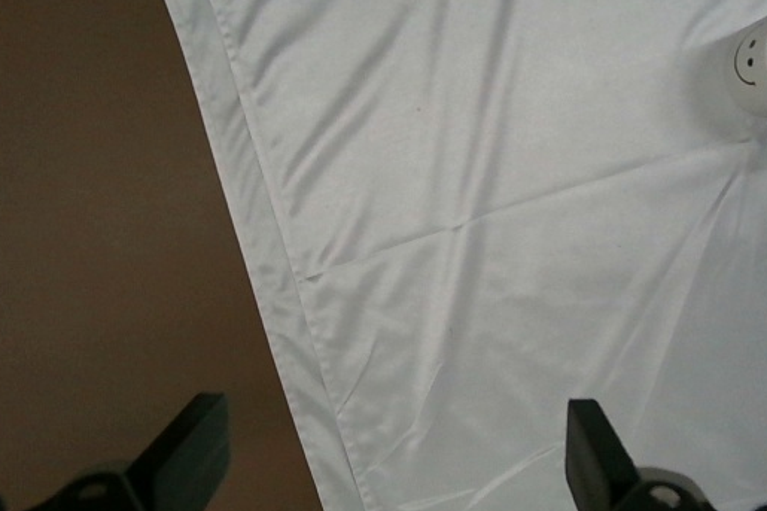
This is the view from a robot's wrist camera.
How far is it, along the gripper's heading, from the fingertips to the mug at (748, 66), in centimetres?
31.7 cm
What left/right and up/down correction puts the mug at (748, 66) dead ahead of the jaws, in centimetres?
right by 26.4 cm / up by 14.9 cm
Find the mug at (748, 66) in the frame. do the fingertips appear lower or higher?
lower
